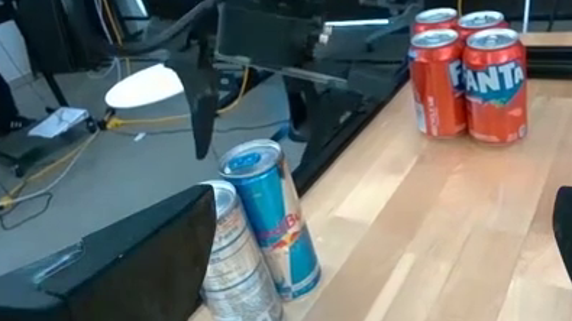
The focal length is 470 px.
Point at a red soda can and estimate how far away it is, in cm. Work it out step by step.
Position in the image: (433, 19)
Edge pixels: (412, 23), (457, 16)
Apparent span = sqrt((457 - 412)^2 + (23 - 16)^2) = 46 px
Real span: about 5.6 cm
Distance from the camera = focal length * real span / apparent span = 470 * 5.6 / 46 = 57.2 cm
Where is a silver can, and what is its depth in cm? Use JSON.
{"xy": [238, 289], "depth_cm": 33.7}
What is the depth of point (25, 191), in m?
2.93
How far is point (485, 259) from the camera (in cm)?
39.8
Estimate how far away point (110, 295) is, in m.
0.07
